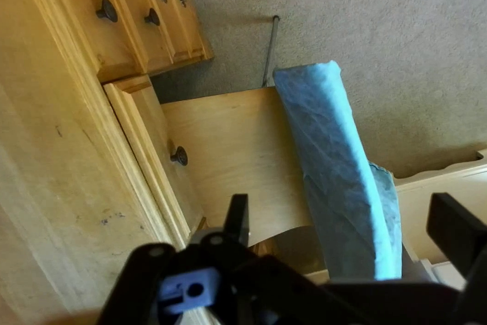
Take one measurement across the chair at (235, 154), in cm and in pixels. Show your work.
Physical size ~ 37.6 cm
Opposite edges: (218, 95), (261, 240)
Apparent size = sqrt((261 - 218)**2 + (240 - 95)**2) = 151 px
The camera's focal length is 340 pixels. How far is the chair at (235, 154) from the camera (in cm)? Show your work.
Distance = focal length * physical size / apparent size = 340 * 37.6 / 151 = 84.7 cm
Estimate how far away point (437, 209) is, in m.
0.15
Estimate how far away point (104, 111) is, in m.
0.41
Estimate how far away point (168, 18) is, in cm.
73.7
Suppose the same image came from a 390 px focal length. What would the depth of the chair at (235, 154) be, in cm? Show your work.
Distance = focal length * physical size / apparent size = 390 * 37.6 / 151 = 97.1 cm
